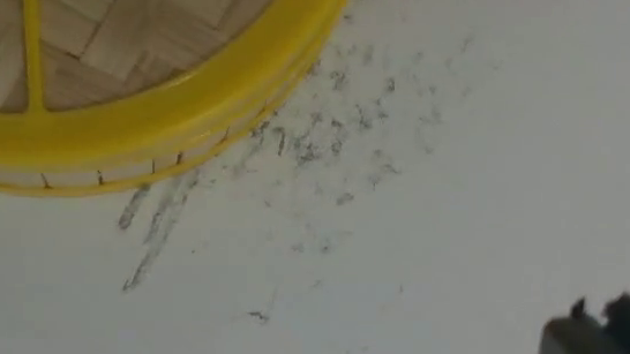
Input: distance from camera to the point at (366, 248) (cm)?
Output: 40 centimeters
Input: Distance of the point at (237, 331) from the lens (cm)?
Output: 38 centimeters
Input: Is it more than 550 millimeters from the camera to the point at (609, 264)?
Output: nope
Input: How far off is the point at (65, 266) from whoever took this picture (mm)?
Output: 378 millimeters
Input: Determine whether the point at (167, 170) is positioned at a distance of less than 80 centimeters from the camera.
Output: yep
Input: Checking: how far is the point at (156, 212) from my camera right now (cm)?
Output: 39 centimeters
